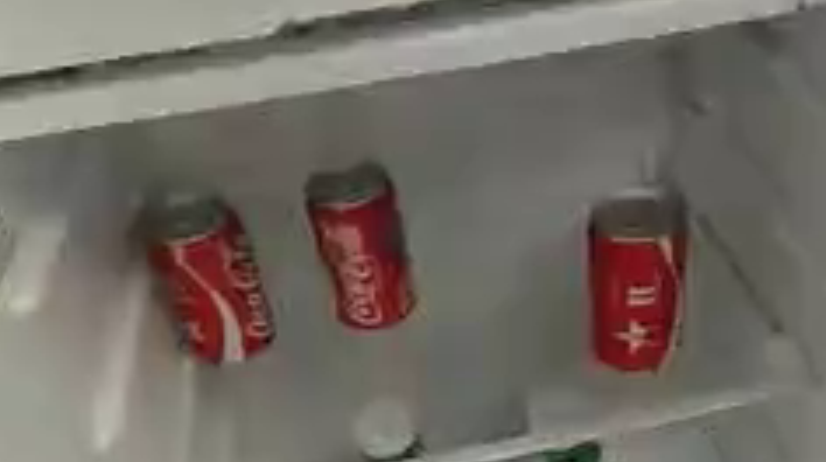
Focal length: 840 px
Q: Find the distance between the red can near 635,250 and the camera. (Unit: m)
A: 0.467 metres
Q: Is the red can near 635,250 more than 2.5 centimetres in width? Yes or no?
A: yes
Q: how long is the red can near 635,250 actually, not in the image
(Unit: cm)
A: 10.6 centimetres
